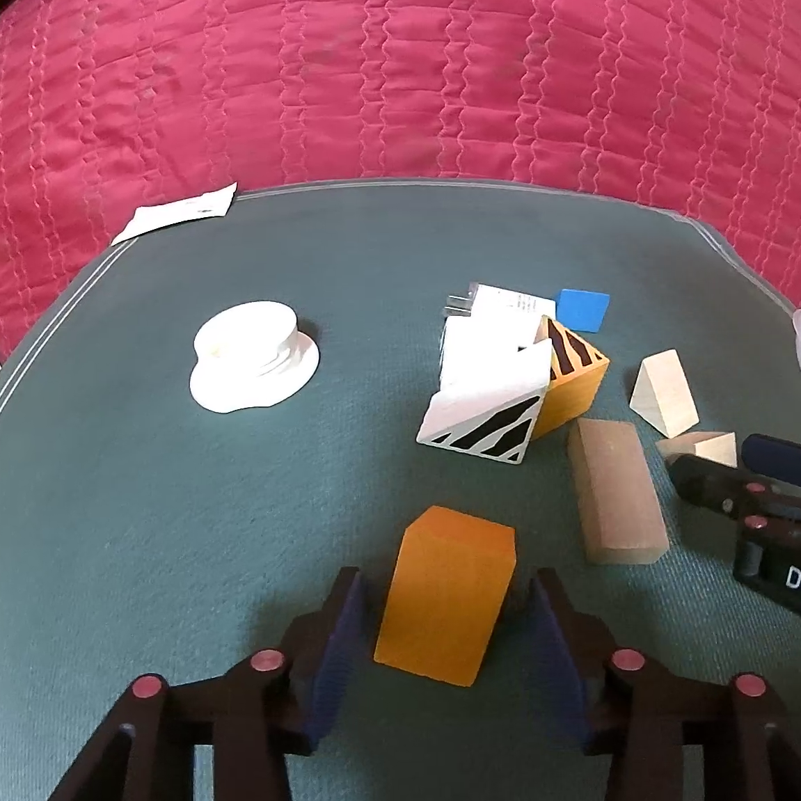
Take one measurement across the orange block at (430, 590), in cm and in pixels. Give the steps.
True span ≈ 2.8 cm
Endpoints: (393, 580), (499, 611)
Apparent span = √((499 − 393)² + (611 − 580)²) = 110 px
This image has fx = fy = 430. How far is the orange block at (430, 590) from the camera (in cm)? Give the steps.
Depth = focal length × true span / apparent span = 430 × 2.8 / 110 = 10.9 cm
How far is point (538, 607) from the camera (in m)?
0.10
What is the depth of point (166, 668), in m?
0.10
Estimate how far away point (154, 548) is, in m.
0.12
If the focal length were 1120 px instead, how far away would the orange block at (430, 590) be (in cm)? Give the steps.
Depth = focal length × true span / apparent span = 1120 × 2.8 / 110 = 28.5 cm
